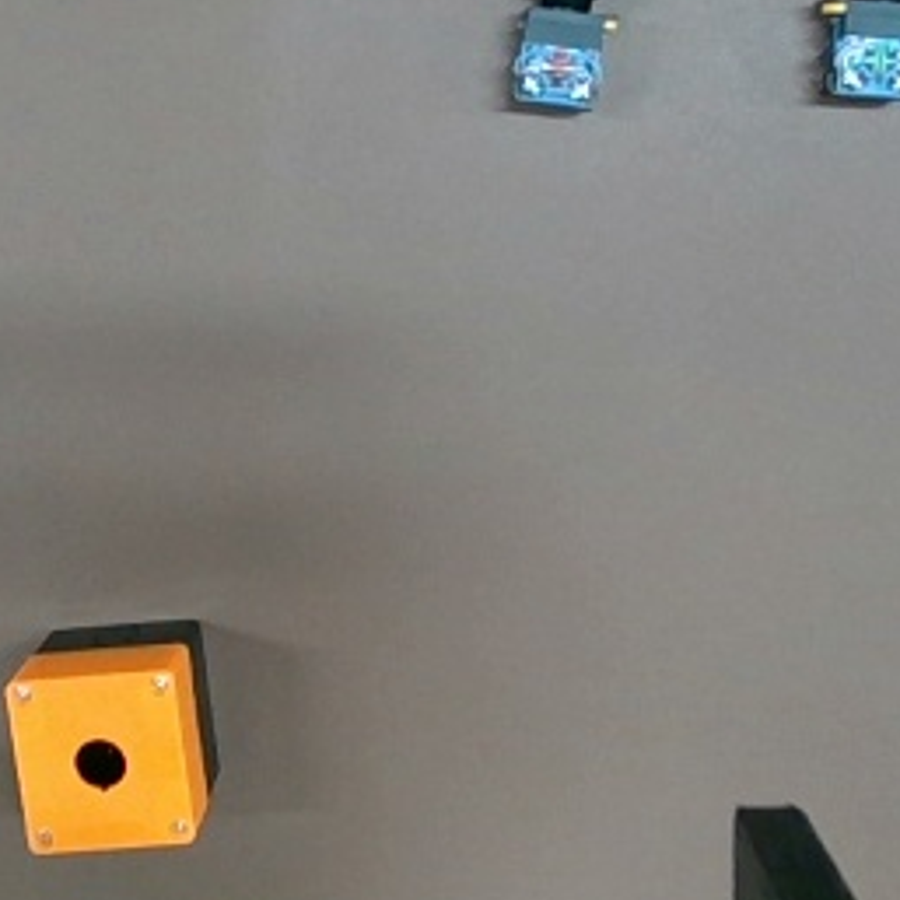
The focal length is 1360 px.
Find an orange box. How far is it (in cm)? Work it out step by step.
Position in the image: (110, 705)
Edge pixels: (15, 749), (210, 729)
Apparent size = sqrt((210 - 15)**2 + (749 - 729)**2) = 196 px
Physical size ~ 8.2 cm
Distance = focal length * physical size / apparent size = 1360 * 8.2 / 196 = 56.9 cm
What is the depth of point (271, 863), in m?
0.642
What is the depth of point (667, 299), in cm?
59.5
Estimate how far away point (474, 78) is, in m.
0.583
